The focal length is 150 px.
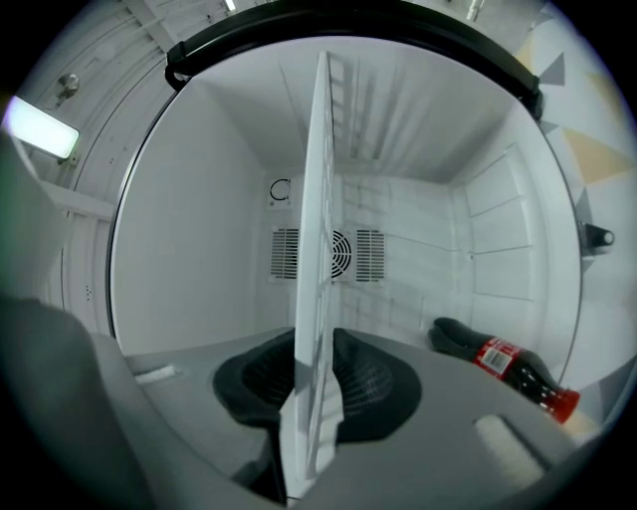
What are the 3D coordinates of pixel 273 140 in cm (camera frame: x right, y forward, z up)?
(-7.4, 19.8, 17.9)

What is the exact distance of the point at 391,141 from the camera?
7.37 inches

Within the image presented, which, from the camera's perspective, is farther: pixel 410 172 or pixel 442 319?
pixel 410 172

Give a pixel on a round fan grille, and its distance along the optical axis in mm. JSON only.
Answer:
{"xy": [337, 254], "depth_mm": 245}

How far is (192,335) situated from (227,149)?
245 mm

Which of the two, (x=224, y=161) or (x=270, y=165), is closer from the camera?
(x=224, y=161)

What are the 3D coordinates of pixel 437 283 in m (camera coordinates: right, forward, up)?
(0.210, 0.224, -0.053)

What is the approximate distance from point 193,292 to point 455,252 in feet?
1.34

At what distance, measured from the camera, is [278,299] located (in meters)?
0.25

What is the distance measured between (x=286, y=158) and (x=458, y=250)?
0.36 metres

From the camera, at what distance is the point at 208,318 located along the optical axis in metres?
0.16

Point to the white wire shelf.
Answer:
(319, 200)

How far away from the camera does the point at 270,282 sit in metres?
0.26

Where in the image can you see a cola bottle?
[508,364]

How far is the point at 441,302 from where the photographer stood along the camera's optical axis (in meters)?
0.22

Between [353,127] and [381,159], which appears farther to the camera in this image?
[381,159]

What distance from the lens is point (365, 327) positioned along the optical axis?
9.09 inches

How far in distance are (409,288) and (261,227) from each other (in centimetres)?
28.6

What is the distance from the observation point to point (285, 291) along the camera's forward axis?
25.2cm

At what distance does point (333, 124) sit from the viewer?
0.553 ft
